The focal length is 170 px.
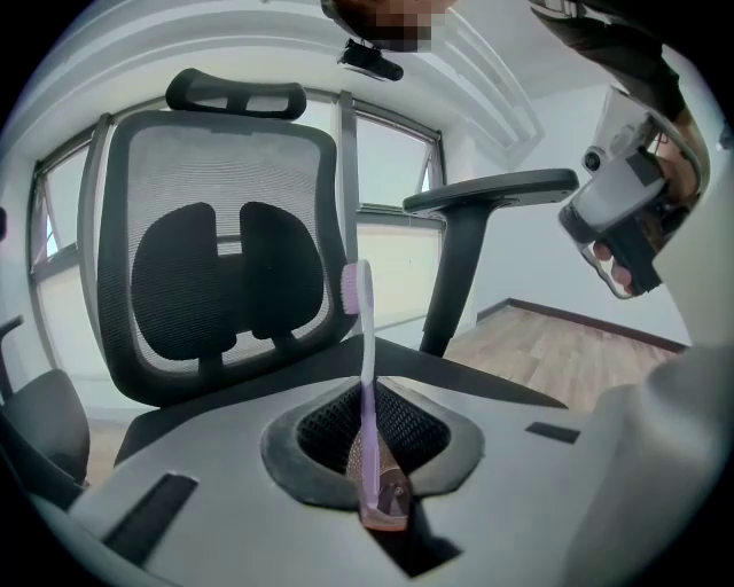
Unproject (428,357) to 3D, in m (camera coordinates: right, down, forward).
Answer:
(0.105, 0.113, 0.282)

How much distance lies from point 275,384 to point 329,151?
553 millimetres

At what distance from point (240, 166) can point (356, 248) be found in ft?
2.518

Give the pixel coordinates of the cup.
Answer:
[388, 495]

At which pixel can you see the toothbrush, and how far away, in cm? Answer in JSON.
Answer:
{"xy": [365, 377], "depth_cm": 10.5}

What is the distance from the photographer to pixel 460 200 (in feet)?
0.650

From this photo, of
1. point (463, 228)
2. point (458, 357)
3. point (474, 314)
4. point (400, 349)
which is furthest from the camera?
point (474, 314)

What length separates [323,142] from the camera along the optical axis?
1.238ft

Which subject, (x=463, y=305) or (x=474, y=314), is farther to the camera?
(x=474, y=314)

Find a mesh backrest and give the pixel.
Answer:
(218, 275)

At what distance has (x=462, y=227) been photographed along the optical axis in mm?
222

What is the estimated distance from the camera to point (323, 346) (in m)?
0.362

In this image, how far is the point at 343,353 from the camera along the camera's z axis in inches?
13.18

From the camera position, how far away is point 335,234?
0.360 metres

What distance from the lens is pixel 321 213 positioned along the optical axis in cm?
35.5

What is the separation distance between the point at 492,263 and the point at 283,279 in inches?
68.67

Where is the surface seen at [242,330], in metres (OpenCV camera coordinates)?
(-0.208, 0.064, 0.248)

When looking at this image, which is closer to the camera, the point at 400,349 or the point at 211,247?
the point at 211,247

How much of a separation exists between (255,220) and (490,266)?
175.2 centimetres

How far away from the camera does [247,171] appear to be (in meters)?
0.256
